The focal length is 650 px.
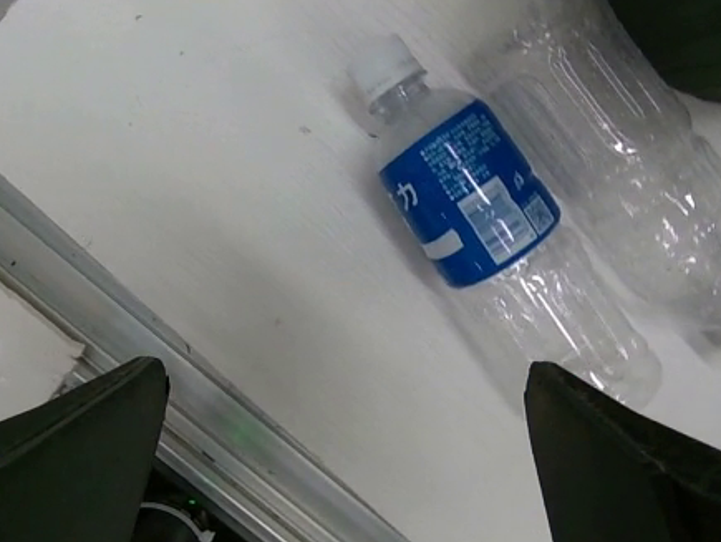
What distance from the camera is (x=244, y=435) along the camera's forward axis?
1.254 ft

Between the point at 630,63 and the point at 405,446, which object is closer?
the point at 630,63

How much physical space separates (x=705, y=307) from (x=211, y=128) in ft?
0.870

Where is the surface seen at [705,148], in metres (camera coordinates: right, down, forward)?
(0.154, -0.055, 0.290)

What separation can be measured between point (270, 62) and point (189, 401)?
19.7 cm

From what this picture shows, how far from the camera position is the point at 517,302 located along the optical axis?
307 millimetres

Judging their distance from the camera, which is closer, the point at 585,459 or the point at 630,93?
the point at 585,459

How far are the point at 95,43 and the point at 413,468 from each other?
0.950 feet

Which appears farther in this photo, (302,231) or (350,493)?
(350,493)

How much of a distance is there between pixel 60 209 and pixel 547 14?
268 millimetres

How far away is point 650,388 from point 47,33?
355 millimetres

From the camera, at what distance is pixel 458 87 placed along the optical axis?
33.5 centimetres

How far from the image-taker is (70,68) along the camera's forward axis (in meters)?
0.345

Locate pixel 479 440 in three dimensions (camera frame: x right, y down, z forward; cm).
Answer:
(6.9, 9.7, 36.9)

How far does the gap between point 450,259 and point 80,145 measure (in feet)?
0.683

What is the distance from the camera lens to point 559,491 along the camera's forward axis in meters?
0.122

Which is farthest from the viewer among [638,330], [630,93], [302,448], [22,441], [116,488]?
[302,448]

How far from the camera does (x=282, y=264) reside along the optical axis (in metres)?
0.358

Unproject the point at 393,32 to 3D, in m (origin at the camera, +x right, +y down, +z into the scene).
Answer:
(0.017, -0.120, 0.332)

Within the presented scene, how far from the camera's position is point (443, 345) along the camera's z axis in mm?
360

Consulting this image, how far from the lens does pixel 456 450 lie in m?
0.371

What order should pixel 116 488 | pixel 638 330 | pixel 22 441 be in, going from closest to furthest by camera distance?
pixel 22 441 → pixel 116 488 → pixel 638 330

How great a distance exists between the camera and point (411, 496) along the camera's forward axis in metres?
0.378
